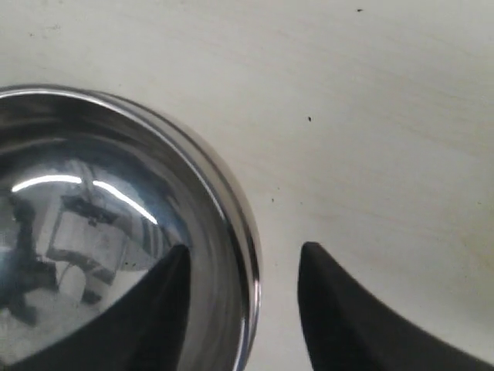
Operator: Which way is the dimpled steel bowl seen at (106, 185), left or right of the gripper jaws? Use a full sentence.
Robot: To reach the dimpled steel bowl seen at (106, 185), the hand has to go left.
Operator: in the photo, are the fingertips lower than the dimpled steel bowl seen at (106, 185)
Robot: Yes.
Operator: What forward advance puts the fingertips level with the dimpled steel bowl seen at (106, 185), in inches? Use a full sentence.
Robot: The along-axis distance from the fingertips to the dimpled steel bowl seen at (106, 185) works out to 2.3 inches.
